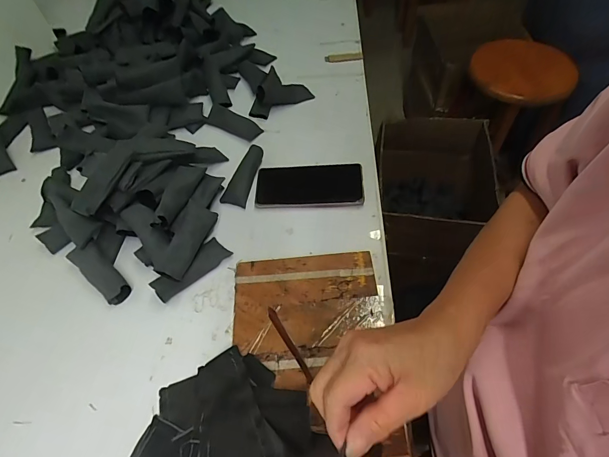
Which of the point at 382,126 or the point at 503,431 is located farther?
the point at 382,126

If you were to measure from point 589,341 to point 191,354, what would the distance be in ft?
1.242

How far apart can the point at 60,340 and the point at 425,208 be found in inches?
39.48

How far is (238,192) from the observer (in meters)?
0.540

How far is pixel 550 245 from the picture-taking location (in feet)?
0.866

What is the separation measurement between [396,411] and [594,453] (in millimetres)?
115

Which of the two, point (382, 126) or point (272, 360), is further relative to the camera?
point (382, 126)

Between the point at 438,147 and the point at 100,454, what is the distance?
1014 millimetres

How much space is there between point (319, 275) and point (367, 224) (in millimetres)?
106

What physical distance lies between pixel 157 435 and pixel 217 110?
0.501 meters

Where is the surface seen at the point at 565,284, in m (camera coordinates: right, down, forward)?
(0.187, 0.040, 0.252)

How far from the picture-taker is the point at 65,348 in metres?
0.443

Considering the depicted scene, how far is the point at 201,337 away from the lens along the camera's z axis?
0.429 m

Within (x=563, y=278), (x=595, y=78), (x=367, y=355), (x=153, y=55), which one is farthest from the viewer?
(x=595, y=78)

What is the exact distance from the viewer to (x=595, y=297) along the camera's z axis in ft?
0.746

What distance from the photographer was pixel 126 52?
0.622m

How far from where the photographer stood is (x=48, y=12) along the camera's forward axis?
106.3 centimetres

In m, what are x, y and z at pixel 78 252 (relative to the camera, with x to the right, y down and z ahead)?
(-0.303, 0.032, 0.472)

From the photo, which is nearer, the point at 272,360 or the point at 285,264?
the point at 272,360

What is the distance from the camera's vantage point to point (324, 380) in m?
0.242

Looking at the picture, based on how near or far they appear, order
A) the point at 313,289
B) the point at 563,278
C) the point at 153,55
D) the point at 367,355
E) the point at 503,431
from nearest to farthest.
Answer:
1. the point at 367,355
2. the point at 563,278
3. the point at 503,431
4. the point at 313,289
5. the point at 153,55

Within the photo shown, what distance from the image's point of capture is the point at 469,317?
252mm

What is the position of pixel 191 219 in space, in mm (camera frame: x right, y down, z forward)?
(-149, -12, 464)
